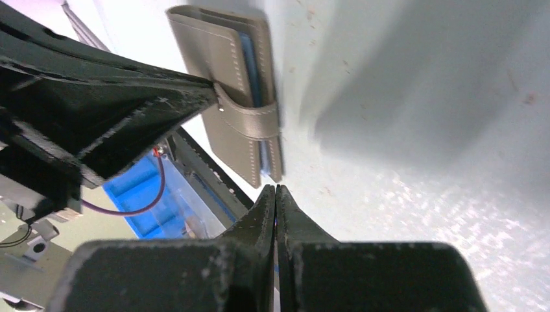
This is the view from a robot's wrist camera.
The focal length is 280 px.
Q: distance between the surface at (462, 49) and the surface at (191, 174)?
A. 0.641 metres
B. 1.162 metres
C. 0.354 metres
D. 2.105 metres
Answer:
C. 0.354 metres
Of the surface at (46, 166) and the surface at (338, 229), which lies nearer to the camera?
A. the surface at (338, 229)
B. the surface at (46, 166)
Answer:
B. the surface at (46, 166)
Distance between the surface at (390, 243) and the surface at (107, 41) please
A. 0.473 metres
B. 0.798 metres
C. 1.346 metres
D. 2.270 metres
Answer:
A. 0.473 metres
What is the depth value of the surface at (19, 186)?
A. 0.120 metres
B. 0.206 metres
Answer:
A. 0.120 metres
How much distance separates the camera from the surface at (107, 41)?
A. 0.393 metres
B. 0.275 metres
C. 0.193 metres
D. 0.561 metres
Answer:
A. 0.393 metres
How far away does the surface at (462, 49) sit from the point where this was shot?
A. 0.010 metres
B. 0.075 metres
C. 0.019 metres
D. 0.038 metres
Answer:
B. 0.075 metres
